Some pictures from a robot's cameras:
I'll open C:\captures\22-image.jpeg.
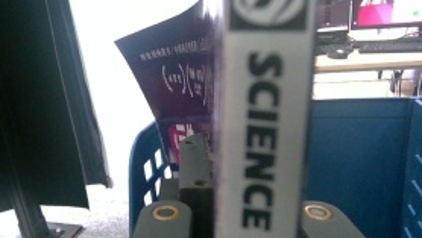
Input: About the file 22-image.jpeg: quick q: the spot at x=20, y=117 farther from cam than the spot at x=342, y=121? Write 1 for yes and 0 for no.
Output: 1
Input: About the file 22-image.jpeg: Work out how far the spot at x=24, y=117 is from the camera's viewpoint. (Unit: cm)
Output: 132.9 cm
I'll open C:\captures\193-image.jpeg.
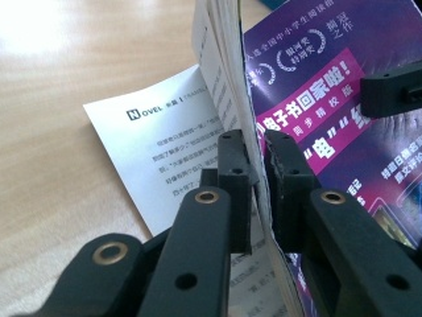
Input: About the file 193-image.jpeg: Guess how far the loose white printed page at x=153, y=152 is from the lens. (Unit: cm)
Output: 15.6 cm
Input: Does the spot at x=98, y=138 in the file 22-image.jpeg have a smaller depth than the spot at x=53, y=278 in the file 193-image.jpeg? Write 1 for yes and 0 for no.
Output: 0
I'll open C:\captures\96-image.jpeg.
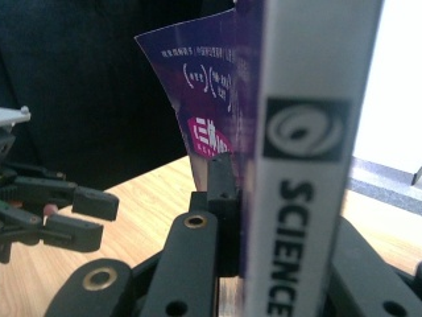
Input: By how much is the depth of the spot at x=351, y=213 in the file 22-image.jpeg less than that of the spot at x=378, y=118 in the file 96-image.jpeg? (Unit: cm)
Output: 146.2 cm
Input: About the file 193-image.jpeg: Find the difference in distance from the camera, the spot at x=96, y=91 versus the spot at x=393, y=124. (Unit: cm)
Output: 2.3 cm
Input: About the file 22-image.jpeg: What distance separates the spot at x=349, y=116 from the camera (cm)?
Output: 23.2 cm
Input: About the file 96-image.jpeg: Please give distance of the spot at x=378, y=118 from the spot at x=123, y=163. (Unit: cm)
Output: 150.6 cm
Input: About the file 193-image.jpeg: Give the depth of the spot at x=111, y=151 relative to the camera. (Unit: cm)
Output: 15.0 cm
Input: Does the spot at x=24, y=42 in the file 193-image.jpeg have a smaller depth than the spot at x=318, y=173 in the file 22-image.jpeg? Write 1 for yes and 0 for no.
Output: 1
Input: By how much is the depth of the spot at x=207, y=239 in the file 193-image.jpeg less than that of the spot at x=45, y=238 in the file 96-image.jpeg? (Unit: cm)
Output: 14.8 cm
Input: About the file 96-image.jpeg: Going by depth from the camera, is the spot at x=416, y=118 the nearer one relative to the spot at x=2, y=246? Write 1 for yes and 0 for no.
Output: 0
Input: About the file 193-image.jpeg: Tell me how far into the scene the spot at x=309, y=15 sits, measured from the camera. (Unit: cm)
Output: 15.1 cm
